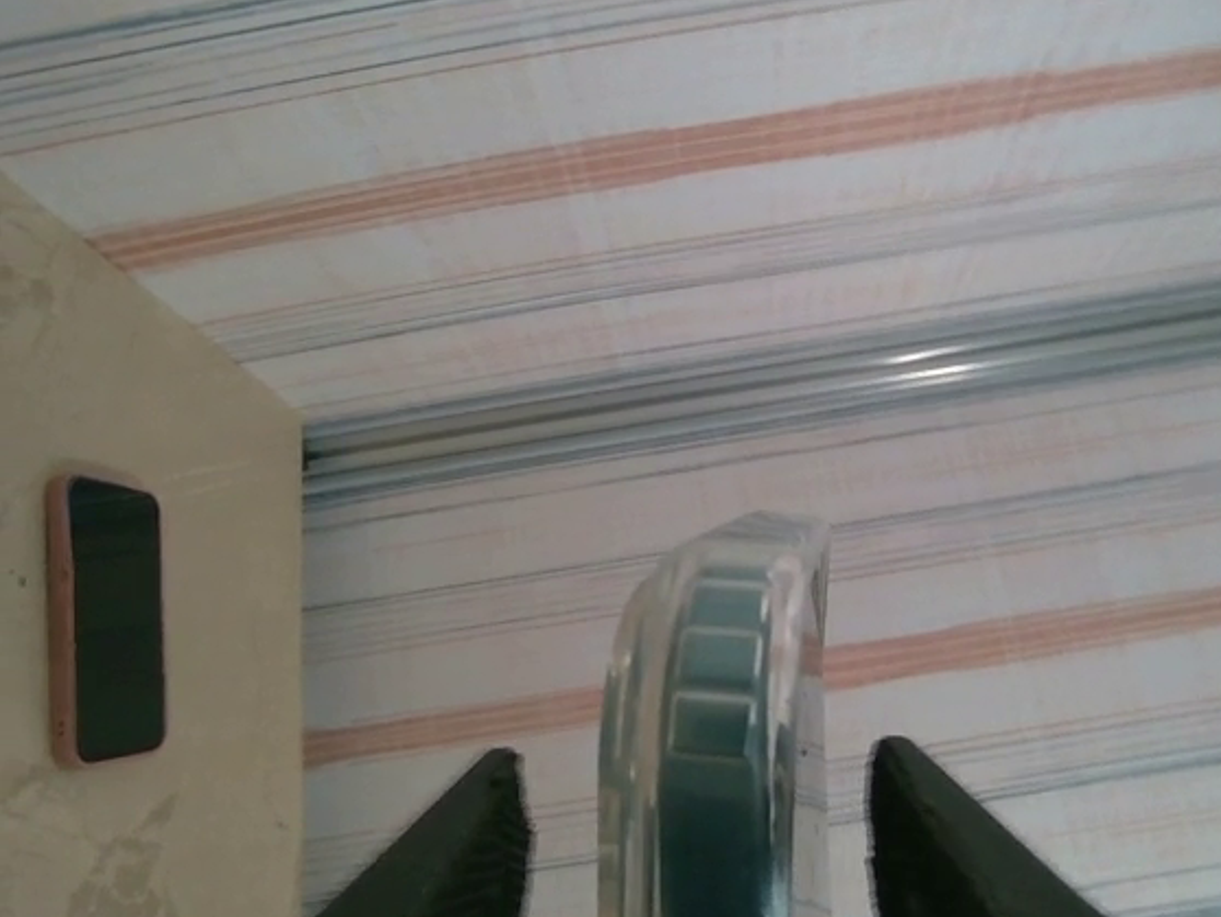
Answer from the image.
<question>How big is the phone near (101, 521) along its longest side?
A) 14.8 centimetres
B) 25.8 centimetres</question>
<answer>A)</answer>
<question>Looking at this photo, what's the depth of the phone near (101, 521)?
A) 45.2 centimetres
B) 70.1 centimetres
C) 108.7 centimetres</question>
<answer>A)</answer>
